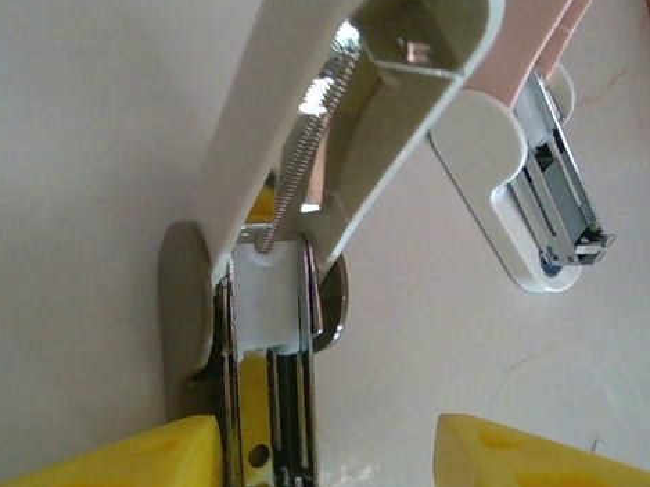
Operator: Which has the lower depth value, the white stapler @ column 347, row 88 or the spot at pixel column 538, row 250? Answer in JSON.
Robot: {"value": "white stapler @ column 347, row 88"}
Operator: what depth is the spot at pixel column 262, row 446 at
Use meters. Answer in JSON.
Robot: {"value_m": 0.098}
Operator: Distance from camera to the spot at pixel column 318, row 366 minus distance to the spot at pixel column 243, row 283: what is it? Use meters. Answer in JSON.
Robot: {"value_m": 0.027}
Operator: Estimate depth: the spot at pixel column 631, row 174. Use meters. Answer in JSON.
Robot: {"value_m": 0.190}
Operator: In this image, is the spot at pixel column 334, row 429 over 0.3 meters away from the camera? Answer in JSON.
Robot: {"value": false}
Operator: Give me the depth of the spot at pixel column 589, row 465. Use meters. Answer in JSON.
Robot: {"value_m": 0.071}
